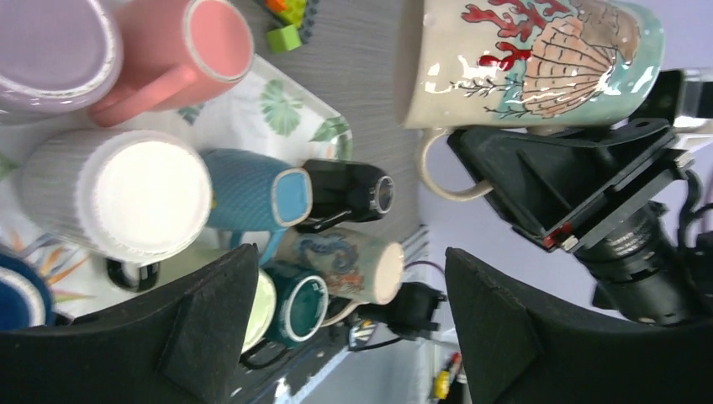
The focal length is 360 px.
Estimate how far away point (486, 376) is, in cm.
9.7
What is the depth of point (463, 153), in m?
0.238
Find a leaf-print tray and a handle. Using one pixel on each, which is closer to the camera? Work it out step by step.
Leaf-print tray: pixel (268, 118), depth ≈ 42.7 cm
Handle: pixel (112, 114), depth ≈ 24.0 cm
Comparison: 24.0 < 42.7
Closer to the camera: handle
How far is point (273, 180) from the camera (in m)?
0.300
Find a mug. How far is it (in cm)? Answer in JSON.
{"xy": [513, 63], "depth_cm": 18.8}
